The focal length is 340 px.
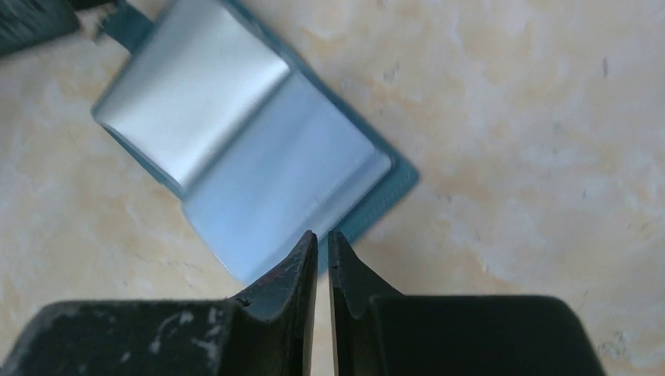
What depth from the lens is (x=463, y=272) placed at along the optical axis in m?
0.16

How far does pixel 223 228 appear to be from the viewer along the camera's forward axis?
0.567ft

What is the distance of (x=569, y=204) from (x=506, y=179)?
0.090ft

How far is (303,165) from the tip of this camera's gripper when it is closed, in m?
0.04

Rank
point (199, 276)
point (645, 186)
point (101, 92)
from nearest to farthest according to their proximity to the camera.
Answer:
point (645, 186), point (199, 276), point (101, 92)

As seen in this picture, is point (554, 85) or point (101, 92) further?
point (101, 92)

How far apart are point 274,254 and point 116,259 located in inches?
4.68

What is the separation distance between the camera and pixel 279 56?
0.557 feet

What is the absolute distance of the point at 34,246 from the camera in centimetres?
23.3

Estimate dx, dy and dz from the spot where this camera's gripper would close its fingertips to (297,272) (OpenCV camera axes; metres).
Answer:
(-0.006, 0.003, -0.053)

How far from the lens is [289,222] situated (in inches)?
6.42

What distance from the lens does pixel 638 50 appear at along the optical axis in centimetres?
14.1

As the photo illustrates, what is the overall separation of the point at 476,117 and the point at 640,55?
68 mm

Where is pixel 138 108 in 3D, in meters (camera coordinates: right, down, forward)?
(-0.103, -0.043, 0.178)

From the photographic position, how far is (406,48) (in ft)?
0.55

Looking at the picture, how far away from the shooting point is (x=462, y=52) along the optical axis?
16.1cm

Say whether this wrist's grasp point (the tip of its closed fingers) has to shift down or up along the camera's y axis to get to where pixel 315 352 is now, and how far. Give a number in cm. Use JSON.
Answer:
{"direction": "down", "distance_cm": 6.4}

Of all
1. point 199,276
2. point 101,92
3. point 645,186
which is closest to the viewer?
point 645,186

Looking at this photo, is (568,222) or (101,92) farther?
(101,92)

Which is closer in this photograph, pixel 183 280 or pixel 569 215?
pixel 569 215

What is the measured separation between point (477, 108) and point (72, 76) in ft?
0.84

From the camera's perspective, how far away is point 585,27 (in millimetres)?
147

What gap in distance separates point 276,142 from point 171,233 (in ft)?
0.30

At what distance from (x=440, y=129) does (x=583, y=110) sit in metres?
0.06

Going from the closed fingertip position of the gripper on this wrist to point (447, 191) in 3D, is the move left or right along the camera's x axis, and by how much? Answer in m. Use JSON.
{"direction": "right", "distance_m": 0.058}

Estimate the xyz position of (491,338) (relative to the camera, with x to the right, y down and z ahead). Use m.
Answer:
(0.015, 0.014, 0.031)

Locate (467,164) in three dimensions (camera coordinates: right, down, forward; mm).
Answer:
(63, -12, 158)
